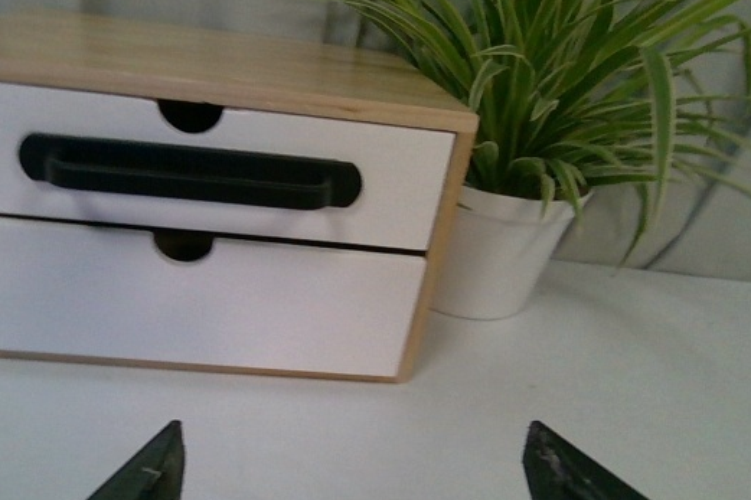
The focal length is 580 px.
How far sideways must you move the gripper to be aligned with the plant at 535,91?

right by 0.170 m

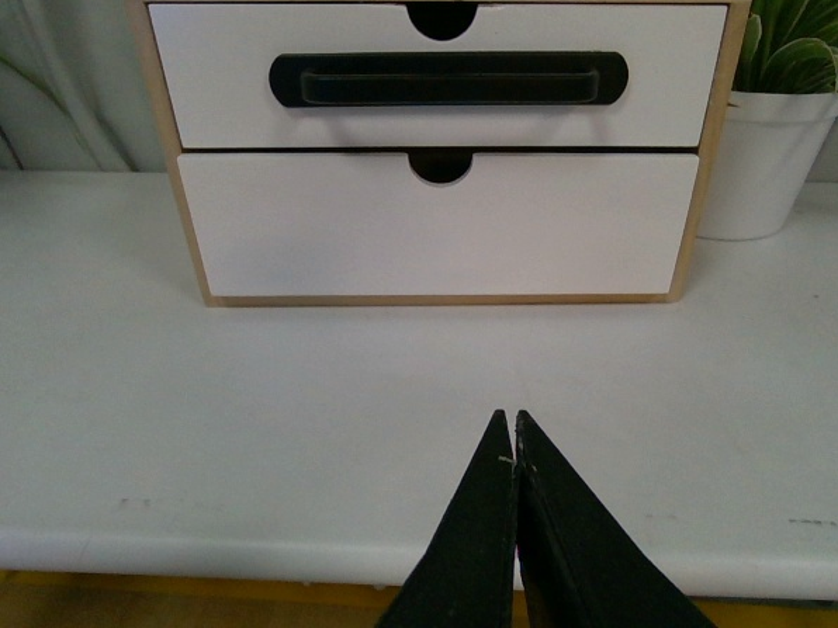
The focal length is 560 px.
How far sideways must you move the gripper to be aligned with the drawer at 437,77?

left by 0.016 m

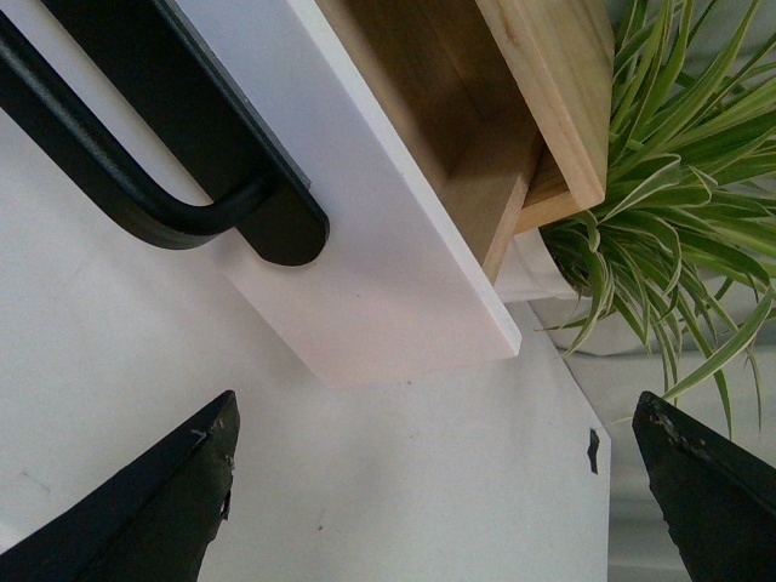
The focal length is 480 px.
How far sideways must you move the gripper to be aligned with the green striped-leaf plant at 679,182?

right by 0.167 m

